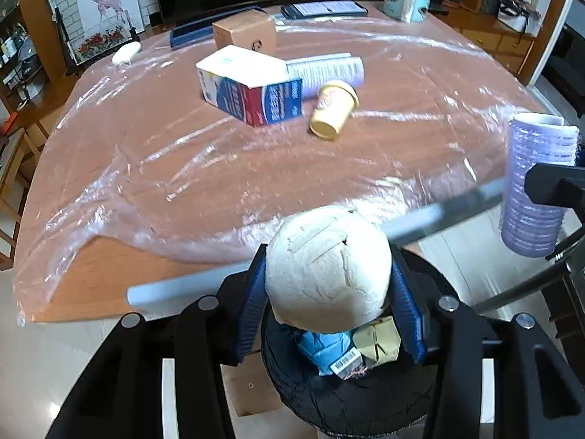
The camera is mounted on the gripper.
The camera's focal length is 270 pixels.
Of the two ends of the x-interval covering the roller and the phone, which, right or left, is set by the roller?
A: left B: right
B
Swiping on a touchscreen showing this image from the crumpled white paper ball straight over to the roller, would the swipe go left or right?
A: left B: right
B
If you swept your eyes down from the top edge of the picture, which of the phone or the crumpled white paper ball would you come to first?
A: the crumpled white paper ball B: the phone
B
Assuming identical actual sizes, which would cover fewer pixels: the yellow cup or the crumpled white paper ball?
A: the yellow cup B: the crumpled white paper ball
A
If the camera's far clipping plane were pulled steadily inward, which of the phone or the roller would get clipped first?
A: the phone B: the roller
A
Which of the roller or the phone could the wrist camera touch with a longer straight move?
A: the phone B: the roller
A
